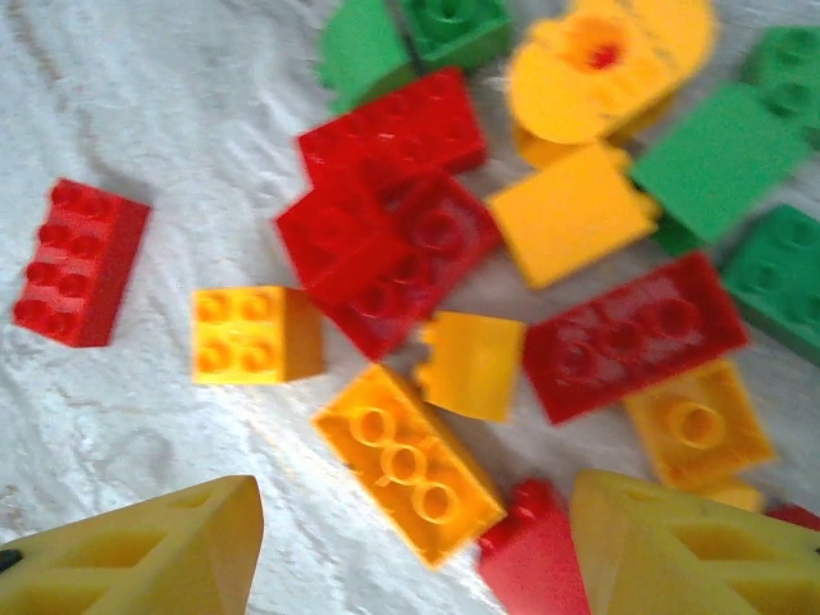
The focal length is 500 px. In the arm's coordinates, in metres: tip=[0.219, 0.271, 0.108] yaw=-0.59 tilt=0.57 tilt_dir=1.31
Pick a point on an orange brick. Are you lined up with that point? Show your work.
Orange brick: pixel (408, 461)
Spot straight below the gripper: (467, 427)
Offset right in the image ≈ -0.019 m
Offset up in the image ≈ -0.009 m
Image right, in the arm's axes = (cos(yaw), sin(yaw)) = (cos(-0.59), sin(-0.59)) = (0.831, -0.556)
Image up, in the arm's axes = (-sin(yaw), cos(yaw)) = (0.556, 0.831)
Move = offset right × image right + offset up × image up = -0.019 × (0.831, -0.556) + (-0.009) × (0.556, 0.831) = (-0.021, 0.003) m
New position = tip + move = (0.219, 0.271) + (-0.021, 0.003) = (0.198, 0.274) m
Length of the move = √((-0.021)² + 0.003²) = 0.021 m
Lined up (within 0.02 m)? 0.021 ≥ 0.02, so no
